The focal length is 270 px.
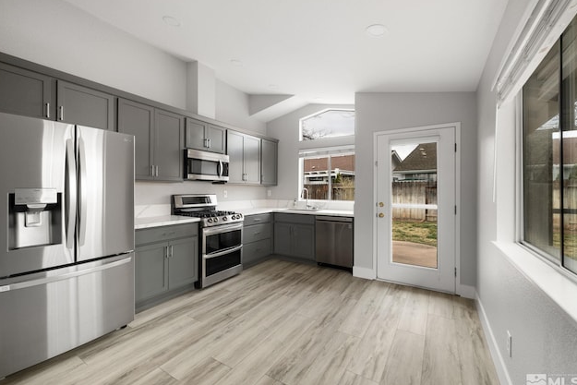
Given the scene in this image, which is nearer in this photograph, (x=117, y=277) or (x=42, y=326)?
(x=42, y=326)

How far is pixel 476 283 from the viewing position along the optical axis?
9.93 ft

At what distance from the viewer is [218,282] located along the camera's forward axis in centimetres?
359

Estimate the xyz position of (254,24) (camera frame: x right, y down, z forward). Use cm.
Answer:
(-32, -158, 253)

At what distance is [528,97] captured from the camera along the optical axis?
5.89 ft

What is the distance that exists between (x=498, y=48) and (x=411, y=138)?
153 centimetres

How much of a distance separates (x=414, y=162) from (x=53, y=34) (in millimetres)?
4176

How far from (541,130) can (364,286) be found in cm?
253

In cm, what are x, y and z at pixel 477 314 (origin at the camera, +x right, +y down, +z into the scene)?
(192, 124, 274)

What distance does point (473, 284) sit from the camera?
10.3ft

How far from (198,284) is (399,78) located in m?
3.48

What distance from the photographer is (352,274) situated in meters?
3.96

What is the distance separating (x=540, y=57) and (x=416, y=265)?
279cm

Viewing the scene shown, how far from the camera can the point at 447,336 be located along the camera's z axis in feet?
7.65

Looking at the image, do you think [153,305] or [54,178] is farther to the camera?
[153,305]

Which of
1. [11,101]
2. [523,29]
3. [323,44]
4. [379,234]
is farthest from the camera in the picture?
[379,234]

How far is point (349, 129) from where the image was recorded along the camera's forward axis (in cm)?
486

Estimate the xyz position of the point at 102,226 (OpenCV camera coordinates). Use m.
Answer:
(-1.54, 0.28, 2.22)

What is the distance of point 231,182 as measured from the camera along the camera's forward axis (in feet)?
14.3

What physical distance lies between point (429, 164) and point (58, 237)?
3852mm

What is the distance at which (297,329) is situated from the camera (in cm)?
246

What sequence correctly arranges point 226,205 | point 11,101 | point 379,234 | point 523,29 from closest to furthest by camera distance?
point 523,29 → point 11,101 → point 379,234 → point 226,205
